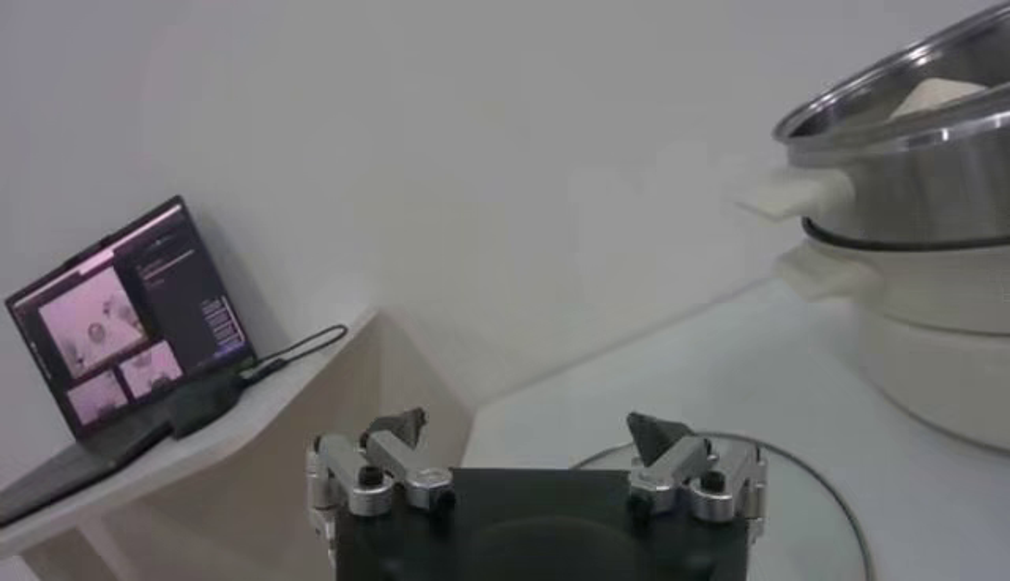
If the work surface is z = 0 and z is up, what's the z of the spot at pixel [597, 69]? about 333 mm
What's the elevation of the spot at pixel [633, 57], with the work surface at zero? about 325 mm
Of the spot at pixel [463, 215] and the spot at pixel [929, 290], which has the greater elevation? the spot at pixel [463, 215]
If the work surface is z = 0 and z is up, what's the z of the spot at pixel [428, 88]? about 408 mm
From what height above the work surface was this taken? about 299 mm
